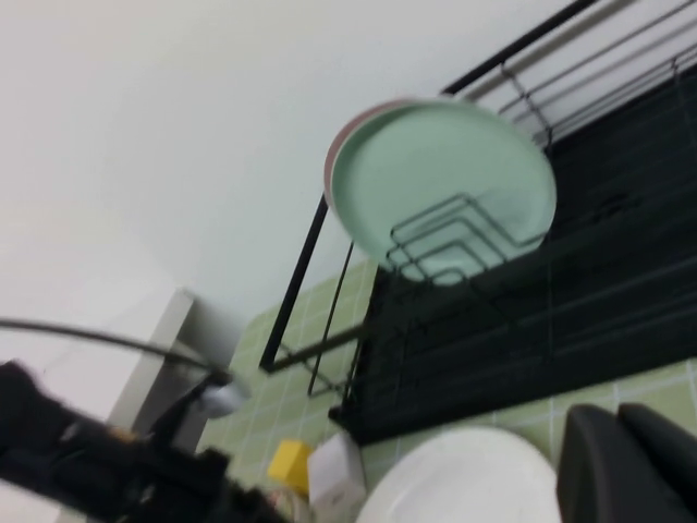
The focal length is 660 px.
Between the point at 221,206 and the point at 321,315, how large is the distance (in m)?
0.209

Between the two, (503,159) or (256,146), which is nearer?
(503,159)

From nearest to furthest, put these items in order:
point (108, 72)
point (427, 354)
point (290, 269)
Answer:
point (427, 354) < point (108, 72) < point (290, 269)

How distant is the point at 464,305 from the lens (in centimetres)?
59.5

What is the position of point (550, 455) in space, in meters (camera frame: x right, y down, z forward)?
(0.140, 0.123, 0.455)

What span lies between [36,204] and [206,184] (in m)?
0.292

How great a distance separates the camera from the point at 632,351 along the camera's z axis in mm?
444

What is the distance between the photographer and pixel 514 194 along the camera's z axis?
21.55 inches

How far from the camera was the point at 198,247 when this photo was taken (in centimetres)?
95.8

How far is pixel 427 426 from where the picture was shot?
0.553 m

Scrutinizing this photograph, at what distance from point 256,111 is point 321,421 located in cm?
35.7

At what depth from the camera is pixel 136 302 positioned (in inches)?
43.19

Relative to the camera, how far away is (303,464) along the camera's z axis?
23.71 inches

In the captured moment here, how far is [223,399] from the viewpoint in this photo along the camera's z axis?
1.558 feet

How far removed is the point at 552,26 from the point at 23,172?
720 millimetres

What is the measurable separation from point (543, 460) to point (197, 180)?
582 mm

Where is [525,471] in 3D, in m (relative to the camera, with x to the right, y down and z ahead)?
(0.123, 0.133, 0.455)

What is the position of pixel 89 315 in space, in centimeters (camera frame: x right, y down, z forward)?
(-44.8, 6.8, 116.2)

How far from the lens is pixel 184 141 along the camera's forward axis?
81.8 cm

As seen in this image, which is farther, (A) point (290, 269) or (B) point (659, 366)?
(A) point (290, 269)

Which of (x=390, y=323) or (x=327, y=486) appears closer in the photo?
(x=390, y=323)

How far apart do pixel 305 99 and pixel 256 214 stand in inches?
7.89

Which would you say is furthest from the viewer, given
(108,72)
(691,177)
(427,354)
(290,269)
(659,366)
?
(290,269)
